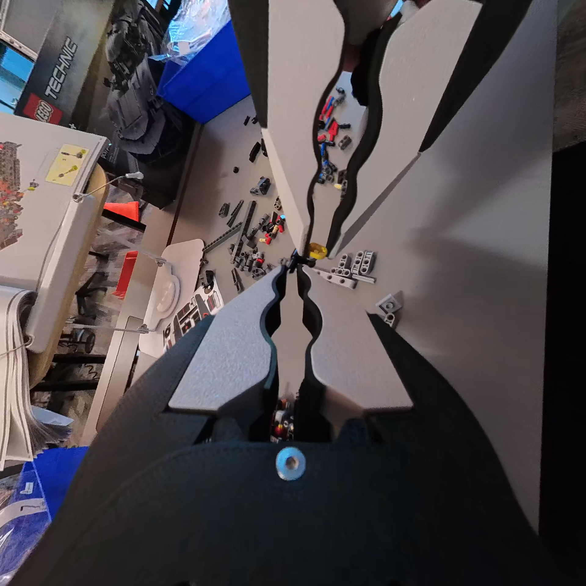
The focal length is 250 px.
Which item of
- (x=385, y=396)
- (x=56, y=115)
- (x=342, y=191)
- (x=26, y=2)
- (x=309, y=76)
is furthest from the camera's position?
(x=26, y=2)

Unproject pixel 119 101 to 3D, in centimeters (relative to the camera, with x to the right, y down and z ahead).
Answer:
(-34.3, -37.9, 48.6)

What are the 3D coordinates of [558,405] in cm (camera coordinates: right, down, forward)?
(16.0, 6.8, 14.8)

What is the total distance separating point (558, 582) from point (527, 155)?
25.1 cm

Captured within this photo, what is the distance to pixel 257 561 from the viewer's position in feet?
0.125

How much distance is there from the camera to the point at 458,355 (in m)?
0.184

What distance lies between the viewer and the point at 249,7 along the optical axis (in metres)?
0.077

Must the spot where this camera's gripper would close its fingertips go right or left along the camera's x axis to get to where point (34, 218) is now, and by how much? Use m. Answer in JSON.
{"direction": "left", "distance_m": 0.338}

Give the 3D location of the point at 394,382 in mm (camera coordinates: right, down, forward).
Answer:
(29, 25, 69)

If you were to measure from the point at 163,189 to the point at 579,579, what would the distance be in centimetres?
73.0

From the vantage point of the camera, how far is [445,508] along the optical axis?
0.043m

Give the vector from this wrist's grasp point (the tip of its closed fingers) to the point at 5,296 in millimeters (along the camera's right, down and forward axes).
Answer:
(-329, 20, 130)

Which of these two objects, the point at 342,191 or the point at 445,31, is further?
the point at 342,191

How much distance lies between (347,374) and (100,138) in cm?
49.3

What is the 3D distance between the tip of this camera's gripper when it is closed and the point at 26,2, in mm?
987

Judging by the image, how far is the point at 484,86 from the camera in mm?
218

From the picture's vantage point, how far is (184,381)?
0.229ft

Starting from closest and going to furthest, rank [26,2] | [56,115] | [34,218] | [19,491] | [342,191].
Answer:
1. [342,191]
2. [34,218]
3. [19,491]
4. [56,115]
5. [26,2]

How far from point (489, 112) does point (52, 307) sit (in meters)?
0.508

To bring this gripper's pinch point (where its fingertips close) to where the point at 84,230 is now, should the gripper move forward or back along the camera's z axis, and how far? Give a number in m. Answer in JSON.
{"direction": "forward", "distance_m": 0.182}

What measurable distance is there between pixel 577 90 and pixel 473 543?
1326 millimetres

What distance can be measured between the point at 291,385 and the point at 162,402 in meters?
0.215

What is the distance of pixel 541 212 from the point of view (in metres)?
0.174

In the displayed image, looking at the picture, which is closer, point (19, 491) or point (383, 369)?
point (383, 369)

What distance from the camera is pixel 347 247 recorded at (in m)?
0.263

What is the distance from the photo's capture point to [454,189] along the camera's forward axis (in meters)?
0.212

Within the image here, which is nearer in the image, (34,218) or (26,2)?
(34,218)
